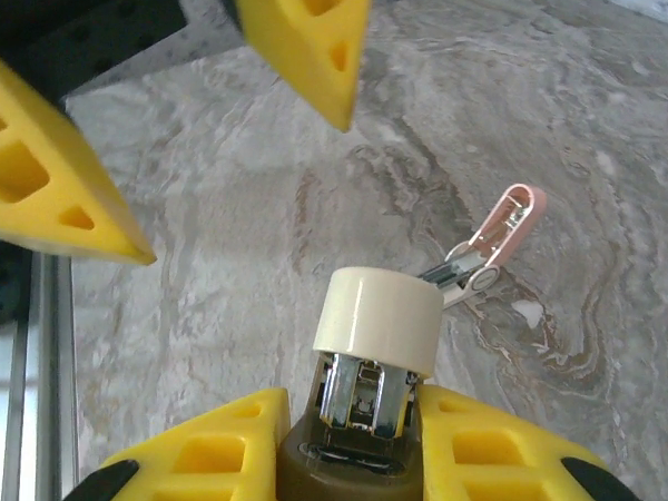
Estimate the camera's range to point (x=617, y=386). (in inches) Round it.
The depth is 10 inches.
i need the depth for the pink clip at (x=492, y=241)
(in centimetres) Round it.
It's roughly 29 centimetres from the lens.
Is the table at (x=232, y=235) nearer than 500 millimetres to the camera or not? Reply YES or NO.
YES
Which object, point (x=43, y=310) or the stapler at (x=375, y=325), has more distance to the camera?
point (x=43, y=310)
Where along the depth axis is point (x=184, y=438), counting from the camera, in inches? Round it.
Close to 3 inches.
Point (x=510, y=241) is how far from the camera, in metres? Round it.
About 0.27 metres from the camera.
